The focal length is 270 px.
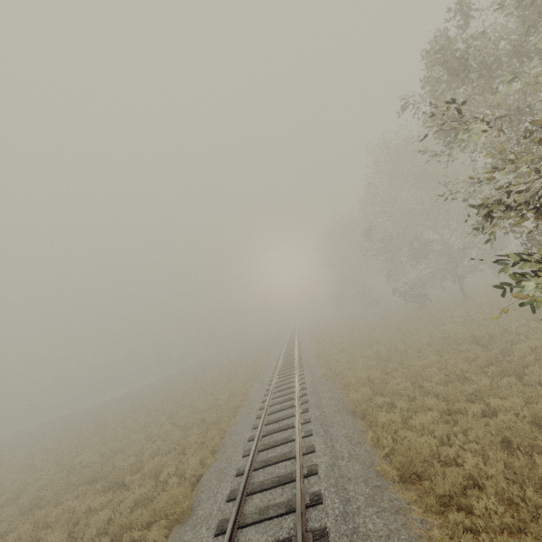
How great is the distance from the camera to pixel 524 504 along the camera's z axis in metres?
4.84

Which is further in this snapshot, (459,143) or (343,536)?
(343,536)

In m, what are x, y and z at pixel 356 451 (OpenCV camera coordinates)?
(2.42, 5.08, 7.62)

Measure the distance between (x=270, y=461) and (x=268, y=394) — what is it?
6.76 metres

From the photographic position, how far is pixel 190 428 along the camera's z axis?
51.7 ft

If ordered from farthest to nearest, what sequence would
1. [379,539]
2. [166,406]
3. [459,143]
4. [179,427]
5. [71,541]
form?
[166,406] → [179,427] → [71,541] → [379,539] → [459,143]

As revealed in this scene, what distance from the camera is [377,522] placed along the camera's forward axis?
16.9ft

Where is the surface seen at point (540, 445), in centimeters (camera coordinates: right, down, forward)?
(590, 383, 593)

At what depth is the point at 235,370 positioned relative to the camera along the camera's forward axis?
31438 millimetres

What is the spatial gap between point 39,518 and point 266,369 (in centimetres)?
1681

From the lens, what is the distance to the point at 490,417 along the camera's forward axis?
7.96 meters

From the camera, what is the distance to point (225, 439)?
11.8 m

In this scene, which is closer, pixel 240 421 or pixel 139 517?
pixel 139 517

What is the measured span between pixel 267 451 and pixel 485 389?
24.3ft

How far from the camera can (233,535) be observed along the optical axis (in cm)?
570

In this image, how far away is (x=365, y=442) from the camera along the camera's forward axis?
8047 mm

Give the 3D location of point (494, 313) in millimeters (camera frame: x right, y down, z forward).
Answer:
(14633, 2794, 17703)

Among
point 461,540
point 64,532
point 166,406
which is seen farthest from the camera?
point 166,406

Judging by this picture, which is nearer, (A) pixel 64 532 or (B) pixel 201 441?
(A) pixel 64 532

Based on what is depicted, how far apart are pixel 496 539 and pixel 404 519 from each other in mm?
1454
